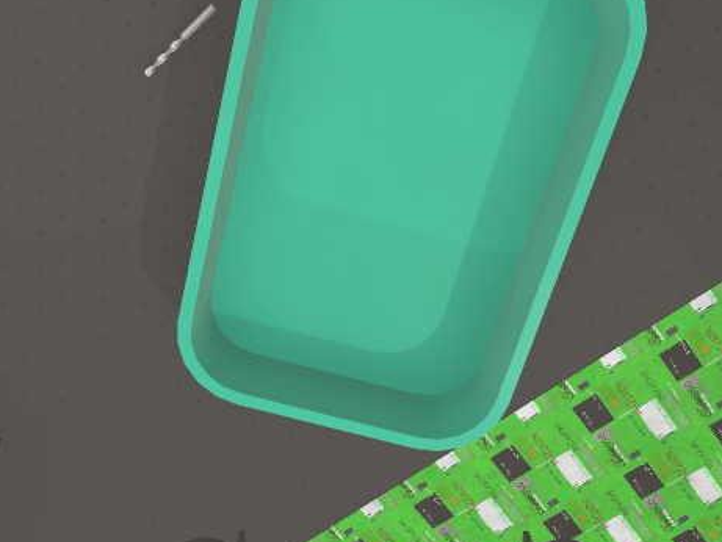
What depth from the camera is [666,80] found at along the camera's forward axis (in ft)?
1.234

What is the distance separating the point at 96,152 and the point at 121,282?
0.077 m

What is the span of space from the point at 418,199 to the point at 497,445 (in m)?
1.049

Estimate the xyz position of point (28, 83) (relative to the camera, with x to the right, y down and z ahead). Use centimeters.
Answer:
(-17.9, -10.1, 38.2)

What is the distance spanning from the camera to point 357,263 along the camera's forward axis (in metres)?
0.409

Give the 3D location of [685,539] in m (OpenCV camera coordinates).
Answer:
(0.634, 0.525, 1.412)

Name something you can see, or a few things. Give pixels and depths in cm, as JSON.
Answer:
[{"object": "bin", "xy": [398, 198], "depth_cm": 39.6}]

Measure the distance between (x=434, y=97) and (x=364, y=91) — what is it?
0.037 meters

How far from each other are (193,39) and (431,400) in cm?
24.4

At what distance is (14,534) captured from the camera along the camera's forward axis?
1.569 ft

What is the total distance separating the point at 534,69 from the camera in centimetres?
37.3

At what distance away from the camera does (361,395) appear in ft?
1.361

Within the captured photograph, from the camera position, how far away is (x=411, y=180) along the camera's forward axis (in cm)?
39.3

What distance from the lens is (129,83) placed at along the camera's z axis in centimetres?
38.1

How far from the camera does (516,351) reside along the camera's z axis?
1.216ft
